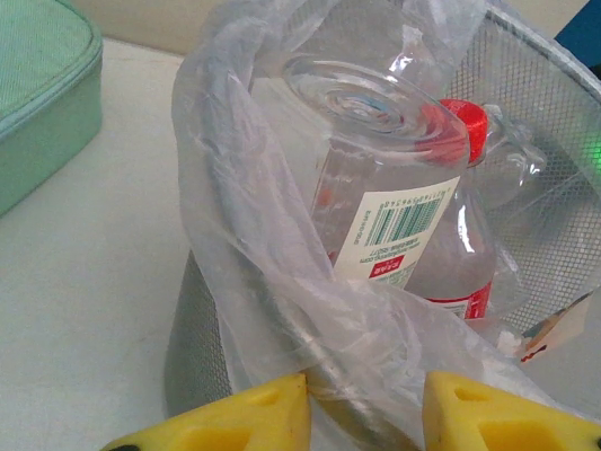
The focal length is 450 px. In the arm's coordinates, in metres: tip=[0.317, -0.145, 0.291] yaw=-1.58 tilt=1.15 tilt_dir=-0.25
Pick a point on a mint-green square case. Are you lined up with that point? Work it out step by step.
Mint-green square case: at (49, 43)
Where the gripper would land if it went straight down: (366, 396)
Offset right in the picture: about -0.170 m
Offset up in the picture: about 0.279 m
Picture right, in the arm's axes = (cos(yaw), sin(yaw)) = (cos(-1.58), sin(-1.58)) = (-0.009, -1.000)
Picture up, in the arm's axes = (-sin(yaw), cos(yaw)) = (1.000, -0.009)
Move = offset right * picture right + offset up * picture up = -0.170 * (-0.009, -1.000) + 0.279 * (1.000, -0.009) = (0.281, 0.167) m
Target = tip + move = (0.317, -0.145) + (0.281, 0.167) = (0.598, 0.022) m
Length of the move = sqrt(0.281^2 + 0.167^2) = 0.327 m
Lined up (within 0.02 m)? 0.327 >= 0.02, so no
